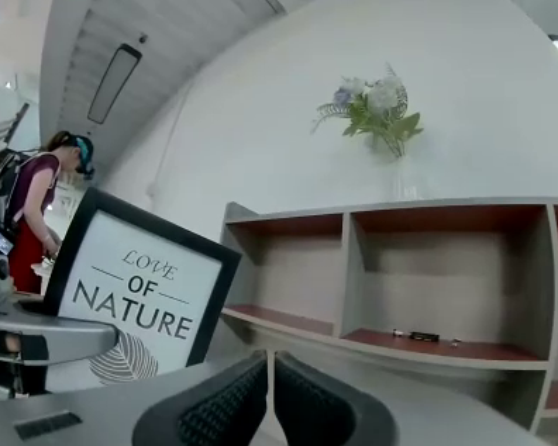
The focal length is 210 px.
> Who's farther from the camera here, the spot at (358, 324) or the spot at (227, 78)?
spot at (227, 78)
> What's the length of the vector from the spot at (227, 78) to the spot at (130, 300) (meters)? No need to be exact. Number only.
1.48
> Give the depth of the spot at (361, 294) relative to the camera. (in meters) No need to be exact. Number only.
0.41
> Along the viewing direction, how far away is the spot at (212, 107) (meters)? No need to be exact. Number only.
1.19
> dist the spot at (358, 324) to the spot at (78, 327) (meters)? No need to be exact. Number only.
0.45
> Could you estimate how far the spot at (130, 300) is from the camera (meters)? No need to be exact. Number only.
0.15
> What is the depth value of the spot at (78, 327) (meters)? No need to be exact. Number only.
0.11
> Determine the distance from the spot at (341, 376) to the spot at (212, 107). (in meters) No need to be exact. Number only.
1.41
